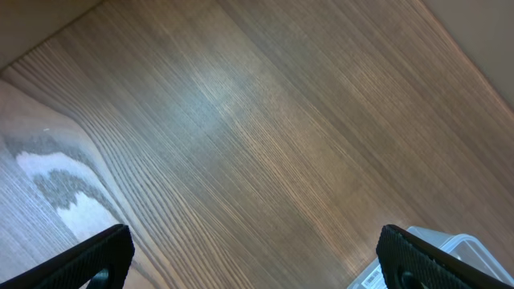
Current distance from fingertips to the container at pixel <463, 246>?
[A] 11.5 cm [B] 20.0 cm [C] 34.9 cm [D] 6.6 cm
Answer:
C
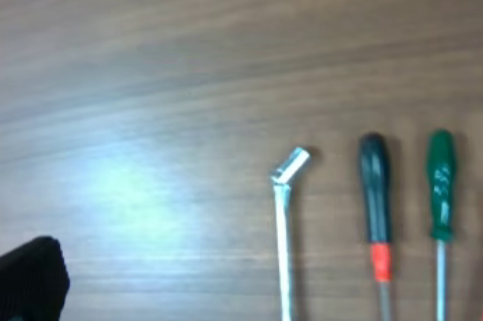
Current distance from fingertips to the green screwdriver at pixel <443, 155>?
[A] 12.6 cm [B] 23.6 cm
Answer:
B
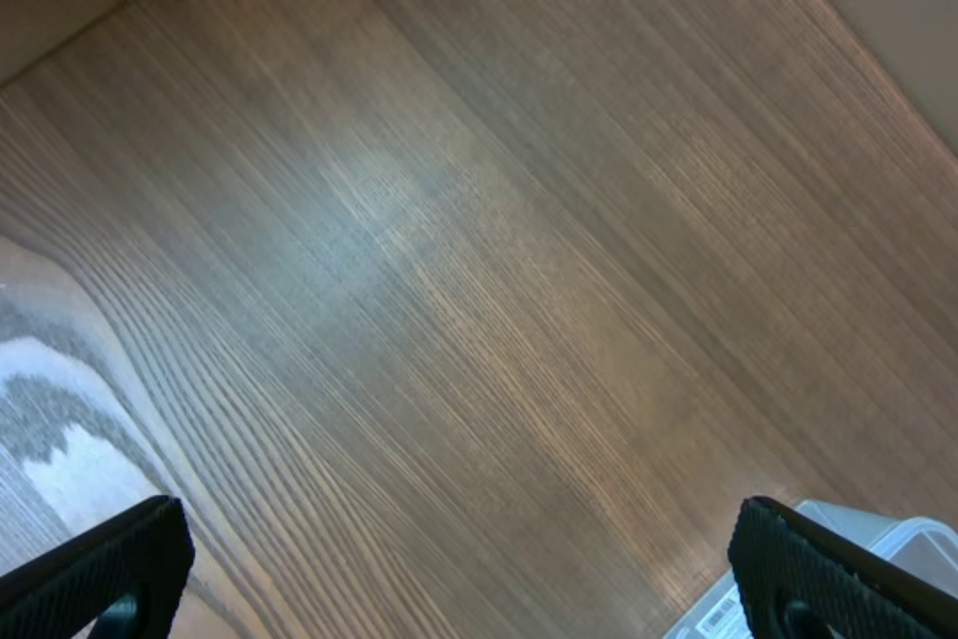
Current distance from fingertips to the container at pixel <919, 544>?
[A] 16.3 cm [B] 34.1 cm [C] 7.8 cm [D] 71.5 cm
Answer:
B
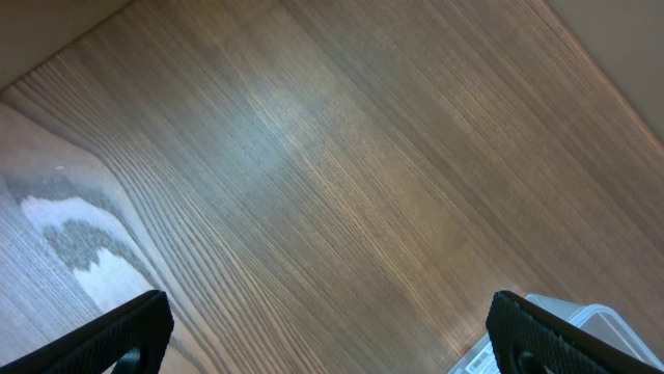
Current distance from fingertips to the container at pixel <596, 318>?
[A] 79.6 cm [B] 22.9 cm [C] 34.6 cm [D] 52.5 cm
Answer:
C
